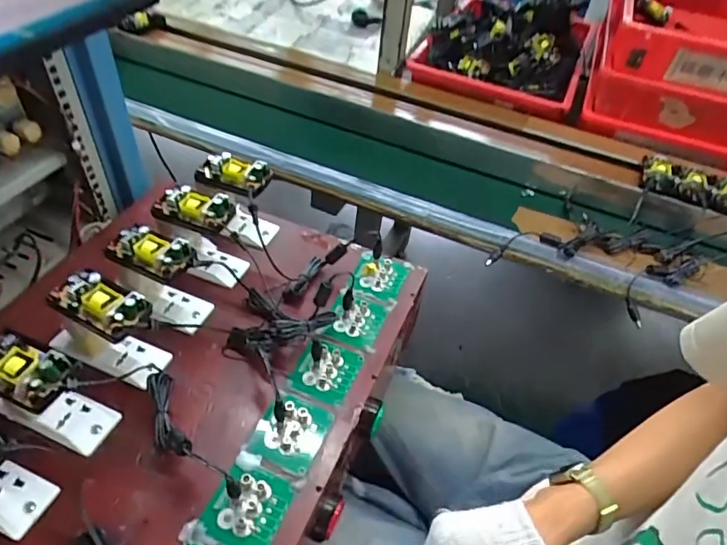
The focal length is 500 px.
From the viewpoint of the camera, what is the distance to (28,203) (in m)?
0.719

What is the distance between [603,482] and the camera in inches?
16.26

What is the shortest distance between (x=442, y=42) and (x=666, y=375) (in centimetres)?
71.8

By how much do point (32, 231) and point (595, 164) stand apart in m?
0.814

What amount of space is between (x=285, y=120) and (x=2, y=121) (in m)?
0.434

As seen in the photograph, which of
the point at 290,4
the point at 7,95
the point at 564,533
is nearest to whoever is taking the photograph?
the point at 564,533

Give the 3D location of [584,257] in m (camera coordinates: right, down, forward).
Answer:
(0.287, -0.019, 0.657)

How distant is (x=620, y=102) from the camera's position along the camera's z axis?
748mm

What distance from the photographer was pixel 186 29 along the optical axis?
1.013m

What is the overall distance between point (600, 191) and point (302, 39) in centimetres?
83.4

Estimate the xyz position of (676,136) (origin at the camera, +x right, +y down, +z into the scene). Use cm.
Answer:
(46.3, -20.1, 74.6)

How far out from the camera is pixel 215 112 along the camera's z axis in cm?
95.4

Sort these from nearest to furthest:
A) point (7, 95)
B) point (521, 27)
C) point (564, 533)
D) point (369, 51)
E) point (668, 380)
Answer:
point (564, 533)
point (7, 95)
point (521, 27)
point (668, 380)
point (369, 51)

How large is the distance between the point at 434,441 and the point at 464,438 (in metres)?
0.040

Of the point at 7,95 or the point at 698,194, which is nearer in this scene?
the point at 7,95

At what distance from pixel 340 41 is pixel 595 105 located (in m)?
0.593

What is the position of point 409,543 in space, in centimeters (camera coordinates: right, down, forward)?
(5.5, 32.4, 60.1)

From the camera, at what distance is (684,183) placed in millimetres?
684

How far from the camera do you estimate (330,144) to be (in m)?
0.872

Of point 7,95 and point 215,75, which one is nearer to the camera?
point 7,95

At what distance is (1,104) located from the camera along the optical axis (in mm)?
571

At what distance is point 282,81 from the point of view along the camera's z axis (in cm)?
86.8

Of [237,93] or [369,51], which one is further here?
[369,51]
